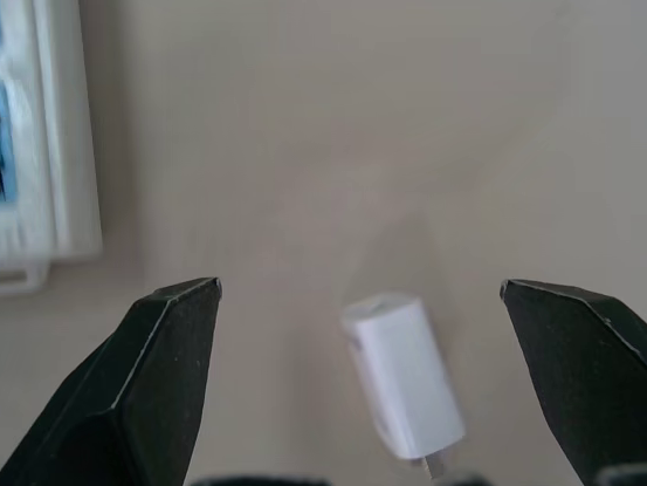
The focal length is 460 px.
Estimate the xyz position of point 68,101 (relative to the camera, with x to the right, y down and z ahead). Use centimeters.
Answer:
(-7.6, -4.2, 13.8)

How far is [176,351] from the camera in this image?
0.075 metres

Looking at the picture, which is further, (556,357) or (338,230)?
(338,230)

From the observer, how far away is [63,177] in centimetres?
13.3

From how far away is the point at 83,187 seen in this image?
0.140 metres

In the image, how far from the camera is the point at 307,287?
17.4 centimetres

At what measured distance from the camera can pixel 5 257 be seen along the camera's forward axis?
0.424ft

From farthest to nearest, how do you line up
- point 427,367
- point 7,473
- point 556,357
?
point 427,367
point 556,357
point 7,473

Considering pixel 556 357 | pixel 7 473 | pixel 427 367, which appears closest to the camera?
pixel 7 473

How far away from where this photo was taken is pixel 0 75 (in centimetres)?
12.7

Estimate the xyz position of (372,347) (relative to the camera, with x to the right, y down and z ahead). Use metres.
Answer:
(0.016, 0.033, 0.148)

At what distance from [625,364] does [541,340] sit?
0.072 ft

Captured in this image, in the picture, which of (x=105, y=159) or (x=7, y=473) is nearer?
(x=7, y=473)

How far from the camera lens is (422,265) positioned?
0.597ft

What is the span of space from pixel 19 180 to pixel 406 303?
12.0 cm

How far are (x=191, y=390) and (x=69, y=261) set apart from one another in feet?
0.325

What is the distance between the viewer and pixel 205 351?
0.093m

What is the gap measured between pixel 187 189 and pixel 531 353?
4.88 inches

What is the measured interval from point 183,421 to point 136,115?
122 millimetres

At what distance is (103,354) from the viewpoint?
65 mm

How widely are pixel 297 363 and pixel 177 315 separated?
3.89 inches

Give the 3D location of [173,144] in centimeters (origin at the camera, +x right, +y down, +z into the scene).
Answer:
(-5.3, -3.5, 16.5)

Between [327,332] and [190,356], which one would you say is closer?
[190,356]
